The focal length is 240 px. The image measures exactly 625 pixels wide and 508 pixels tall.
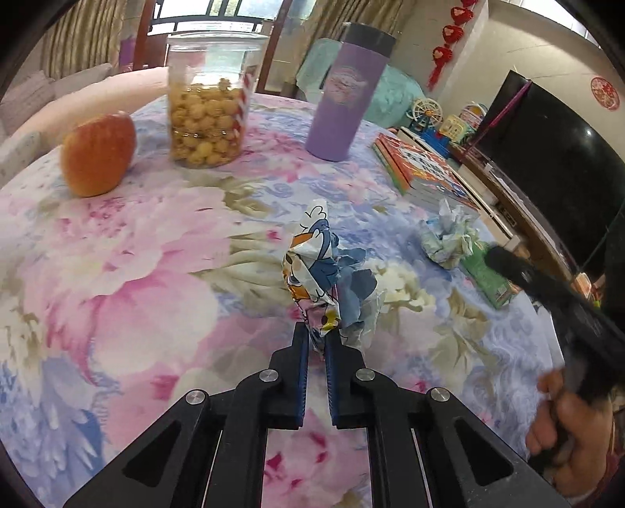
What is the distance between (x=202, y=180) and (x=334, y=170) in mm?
163

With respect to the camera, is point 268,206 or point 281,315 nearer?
point 281,315

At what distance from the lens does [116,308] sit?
4.62 inches

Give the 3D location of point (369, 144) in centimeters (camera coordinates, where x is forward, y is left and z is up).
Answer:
(41.3, -9.8, 23.1)

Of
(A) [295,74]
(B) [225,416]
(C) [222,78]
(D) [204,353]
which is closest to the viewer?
(B) [225,416]

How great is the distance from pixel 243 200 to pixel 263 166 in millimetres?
70

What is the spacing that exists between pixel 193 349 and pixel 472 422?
0.448 ft

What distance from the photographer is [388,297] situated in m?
0.189

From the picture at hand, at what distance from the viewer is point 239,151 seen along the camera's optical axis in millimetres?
259

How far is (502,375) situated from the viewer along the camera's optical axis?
0.573ft

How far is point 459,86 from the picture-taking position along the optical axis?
1314 millimetres

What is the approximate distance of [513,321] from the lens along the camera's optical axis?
9.05 inches

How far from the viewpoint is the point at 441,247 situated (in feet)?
0.737

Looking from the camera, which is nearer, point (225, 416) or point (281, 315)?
point (225, 416)

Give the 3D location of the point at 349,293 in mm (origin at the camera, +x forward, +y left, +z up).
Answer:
(119, -15, -12)

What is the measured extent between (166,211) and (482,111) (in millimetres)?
1981

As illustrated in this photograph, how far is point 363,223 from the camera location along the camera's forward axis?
0.798 ft

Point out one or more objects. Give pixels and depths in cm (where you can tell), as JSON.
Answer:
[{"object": "apple", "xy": [100, 155]}, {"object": "small green carton", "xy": [489, 279], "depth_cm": 23.8}, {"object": "purple tumbler", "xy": [343, 93], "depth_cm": 24.1}, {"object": "crumpled cartoon-print wrapper", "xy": [316, 269], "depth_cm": 11.5}, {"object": "floral tablecloth", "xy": [157, 274], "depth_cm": 14.1}]
